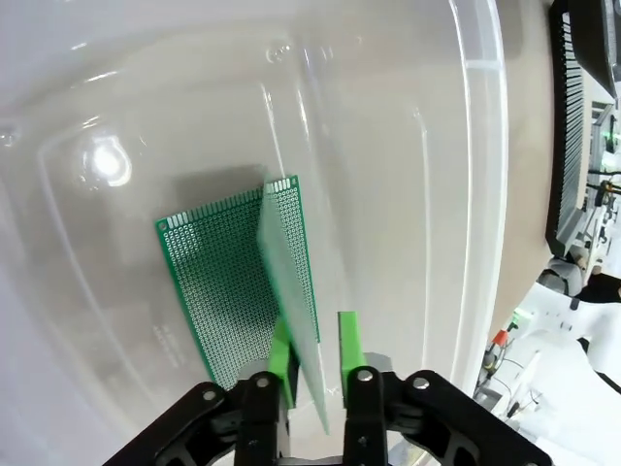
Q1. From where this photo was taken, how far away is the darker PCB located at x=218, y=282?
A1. 180 millimeters

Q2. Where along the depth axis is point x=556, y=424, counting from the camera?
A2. 974 millimeters

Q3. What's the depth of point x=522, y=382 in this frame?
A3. 1134 millimeters

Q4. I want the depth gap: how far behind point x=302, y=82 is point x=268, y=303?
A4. 27 millimeters

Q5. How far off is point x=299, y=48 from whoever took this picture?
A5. 169 millimeters

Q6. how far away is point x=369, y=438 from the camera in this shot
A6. 77 millimeters

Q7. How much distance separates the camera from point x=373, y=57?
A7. 204 millimeters

